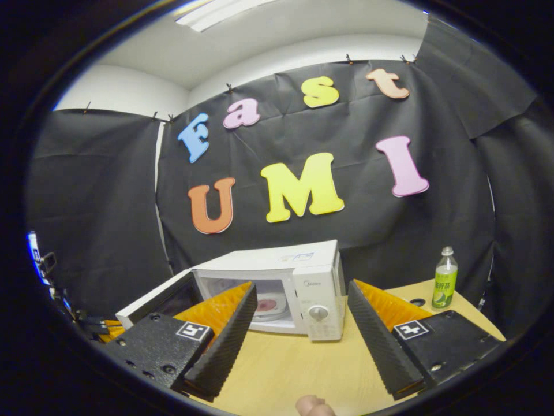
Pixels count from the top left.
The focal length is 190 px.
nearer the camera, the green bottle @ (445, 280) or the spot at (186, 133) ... The green bottle @ (445, 280).
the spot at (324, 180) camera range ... 80.6cm.
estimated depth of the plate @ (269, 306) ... 54.8cm.
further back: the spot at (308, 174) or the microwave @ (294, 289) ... The spot at (308, 174).
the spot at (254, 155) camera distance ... 93.4cm.
